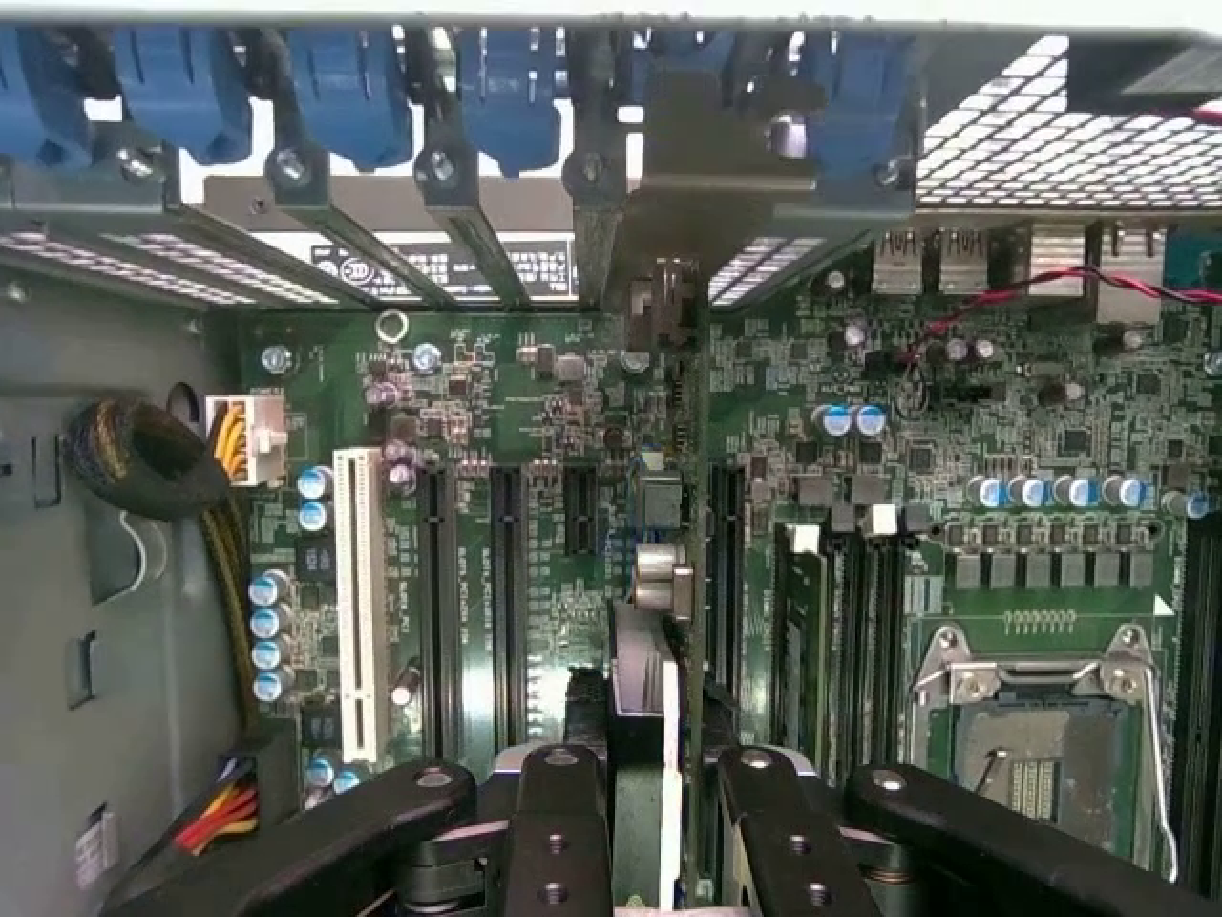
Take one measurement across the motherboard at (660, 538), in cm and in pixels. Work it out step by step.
Real span ≈ 27.6 cm
Opposite edges: (253, 506), (1189, 581)
Span in pixels = √((1189 − 253)² + (581 − 506)²) = 939 px
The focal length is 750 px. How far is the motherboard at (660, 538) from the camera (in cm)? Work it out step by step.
Distance = focal length × real span ÷ span in pixels = 750 × 27.6 ÷ 939 = 22.0 cm
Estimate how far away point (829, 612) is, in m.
0.21
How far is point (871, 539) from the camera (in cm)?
20.6
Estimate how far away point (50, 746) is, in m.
0.15
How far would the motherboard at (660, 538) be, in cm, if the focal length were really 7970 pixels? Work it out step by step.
Distance = focal length × real span ÷ span in pixels = 7970 × 27.6 ÷ 939 = 234.3 cm
